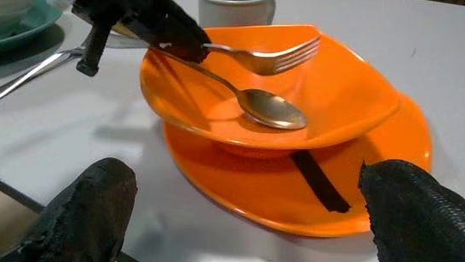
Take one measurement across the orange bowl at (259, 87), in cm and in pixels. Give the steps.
Actual span ~ 17.6 cm
Endpoints: (142, 90), (391, 85)
Span in pixels = sqrt((391 - 142)**2 + (90 - 85)**2) = 249 px
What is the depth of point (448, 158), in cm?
27.5
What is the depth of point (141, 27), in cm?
23.0
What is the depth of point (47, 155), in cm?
27.3
